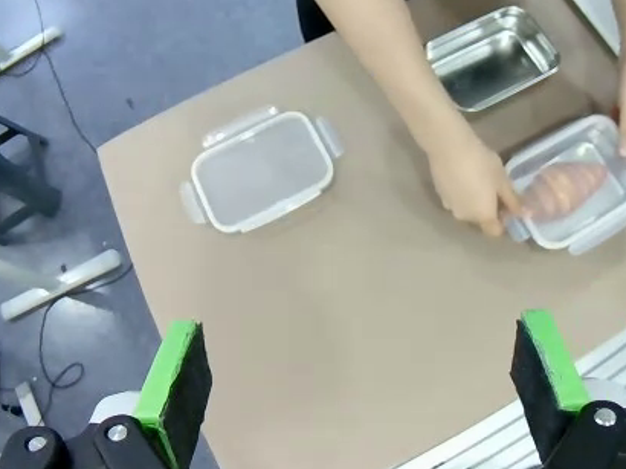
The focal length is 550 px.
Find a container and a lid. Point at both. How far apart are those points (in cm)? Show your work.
Container: pixel (500, 54), depth ≈ 82.7 cm
Lid: pixel (264, 164), depth ≈ 77.1 cm
Difference in the image plane ≈ 39.0 cm
Depth difference = 82.7 - 77.1 = 5.6 cm
Total distance = √(difference in the image plane² + depth difference²) = √(39.0² + 5.6²) = 39.4 cm
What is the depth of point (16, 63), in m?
1.898
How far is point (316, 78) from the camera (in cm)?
82.0
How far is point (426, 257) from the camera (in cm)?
72.5
